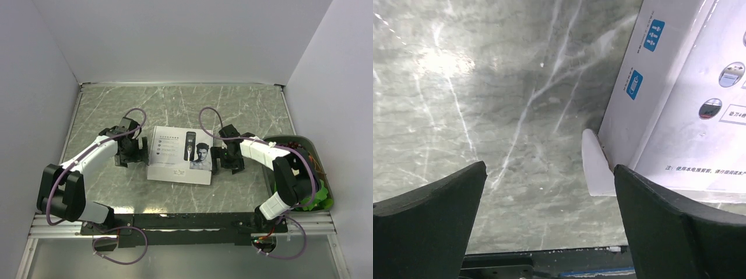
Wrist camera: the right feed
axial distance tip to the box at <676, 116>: 1.2 centimetres
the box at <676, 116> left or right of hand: right
